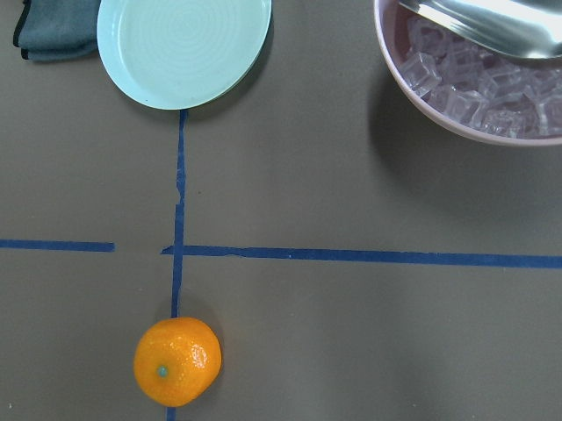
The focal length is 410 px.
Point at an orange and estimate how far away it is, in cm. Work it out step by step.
Pixel: (176, 364)
Edge pixels: (147, 330), (206, 388)
Size in pixels = √((206 − 147)² + (388 − 330)²) = 83 px
True size ≈ 7.2 cm
Depth = focal length × true size / size in pixels = 410 × 7.2 / 83 = 35.6 cm
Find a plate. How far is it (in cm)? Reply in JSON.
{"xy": [174, 54], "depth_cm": 41.4}
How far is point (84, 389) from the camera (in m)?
0.422
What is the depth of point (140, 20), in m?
0.427
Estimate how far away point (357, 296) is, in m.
0.361
